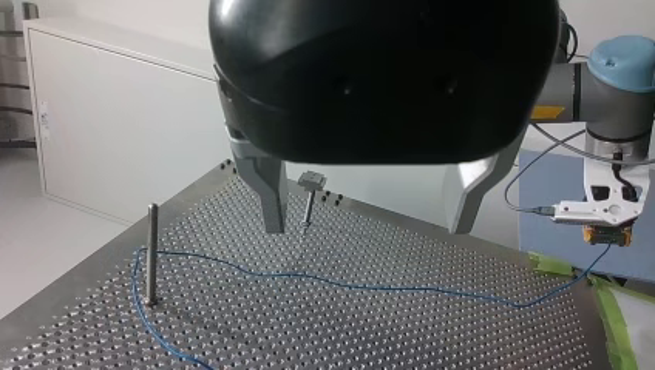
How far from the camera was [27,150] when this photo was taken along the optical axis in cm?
223.1

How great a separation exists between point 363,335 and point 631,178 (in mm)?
426

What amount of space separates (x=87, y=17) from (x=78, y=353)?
1.660 m

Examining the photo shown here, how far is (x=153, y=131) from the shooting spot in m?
1.658

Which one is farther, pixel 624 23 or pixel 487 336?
pixel 624 23

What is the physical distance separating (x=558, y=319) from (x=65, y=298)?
2.507ft

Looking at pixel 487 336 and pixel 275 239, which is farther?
pixel 275 239

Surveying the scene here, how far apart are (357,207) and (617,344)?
52.7 cm

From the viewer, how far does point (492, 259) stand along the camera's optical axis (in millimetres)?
936

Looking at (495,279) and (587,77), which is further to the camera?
(495,279)

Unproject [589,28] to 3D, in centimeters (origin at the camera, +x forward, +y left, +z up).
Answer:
(142.0, -77.3, 51.8)

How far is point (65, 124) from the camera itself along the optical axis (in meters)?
1.757

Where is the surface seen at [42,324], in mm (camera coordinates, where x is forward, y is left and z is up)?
(581, 358, -154)

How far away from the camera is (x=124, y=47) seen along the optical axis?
1572 mm

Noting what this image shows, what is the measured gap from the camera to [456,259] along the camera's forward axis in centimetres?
90.9

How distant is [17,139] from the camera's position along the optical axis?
6.872 feet

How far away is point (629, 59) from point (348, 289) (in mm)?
493

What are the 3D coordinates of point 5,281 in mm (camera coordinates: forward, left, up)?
(1515, 1057, -264)

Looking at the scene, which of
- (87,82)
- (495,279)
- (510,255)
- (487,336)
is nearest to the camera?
(487,336)

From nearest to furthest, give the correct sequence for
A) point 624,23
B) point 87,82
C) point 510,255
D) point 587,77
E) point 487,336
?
point 587,77 → point 487,336 → point 510,255 → point 624,23 → point 87,82

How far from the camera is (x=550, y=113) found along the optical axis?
0.580 metres

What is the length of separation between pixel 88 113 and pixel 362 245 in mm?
1311

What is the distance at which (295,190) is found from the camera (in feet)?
3.342
